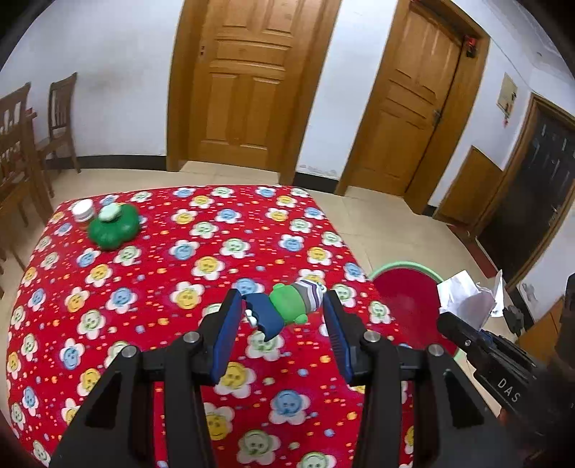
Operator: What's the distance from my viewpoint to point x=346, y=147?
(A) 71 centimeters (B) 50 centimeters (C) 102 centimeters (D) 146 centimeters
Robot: D
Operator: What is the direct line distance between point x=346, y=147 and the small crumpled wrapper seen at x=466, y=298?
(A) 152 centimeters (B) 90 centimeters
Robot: A
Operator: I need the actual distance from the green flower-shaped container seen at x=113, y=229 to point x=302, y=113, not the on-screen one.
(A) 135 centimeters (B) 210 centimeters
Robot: A
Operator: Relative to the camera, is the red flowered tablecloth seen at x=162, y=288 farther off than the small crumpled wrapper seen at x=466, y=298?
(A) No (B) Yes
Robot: B
